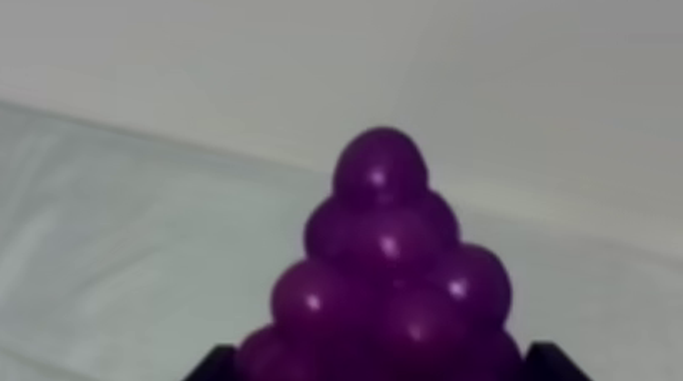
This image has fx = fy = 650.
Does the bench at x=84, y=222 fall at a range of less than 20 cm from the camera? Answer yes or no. no
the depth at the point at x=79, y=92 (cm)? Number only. 50.8
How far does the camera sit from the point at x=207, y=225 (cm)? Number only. 46.7
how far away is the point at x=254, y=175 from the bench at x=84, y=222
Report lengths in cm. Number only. 13.8
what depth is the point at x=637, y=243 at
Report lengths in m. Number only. 0.453
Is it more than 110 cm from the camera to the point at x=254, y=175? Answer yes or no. no
